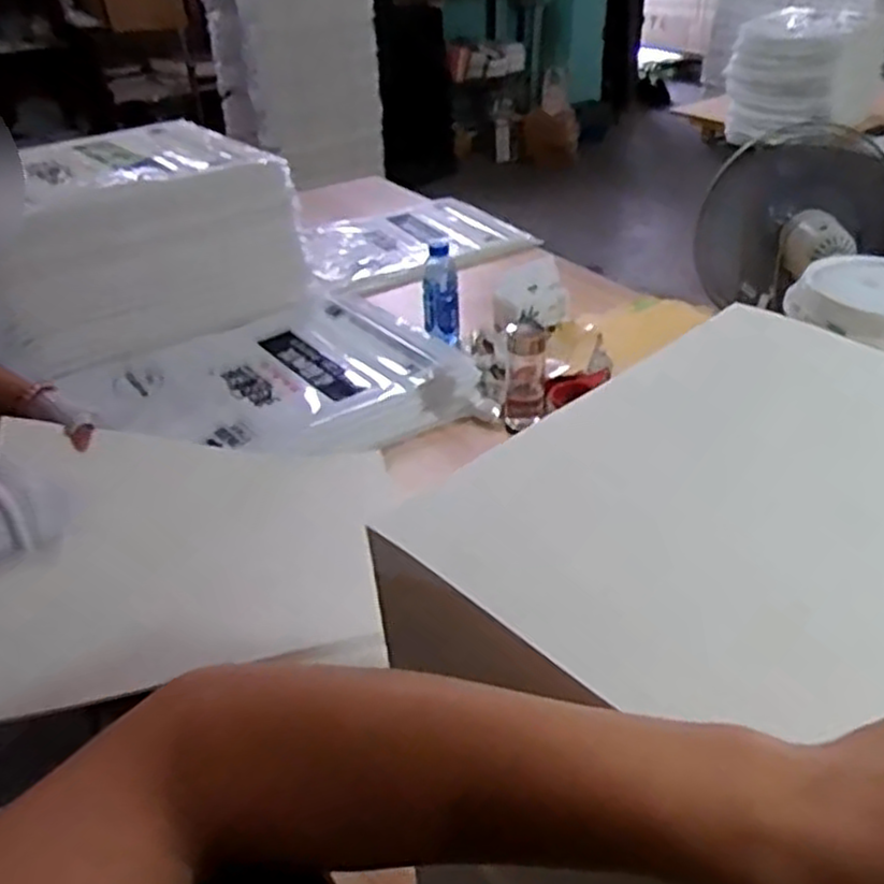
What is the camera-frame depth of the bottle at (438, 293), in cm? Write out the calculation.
Edge pixels: (439, 239), (444, 342)
Physical size across the view ≈ 20.6 cm
Size in the image = √((444 - 439)² + (342 - 239)²) = 103 px
Focal length ≈ 800 px
Depth = focal length × physical size / size in the image = 800 × 20.6 / 103 = 160.0 cm
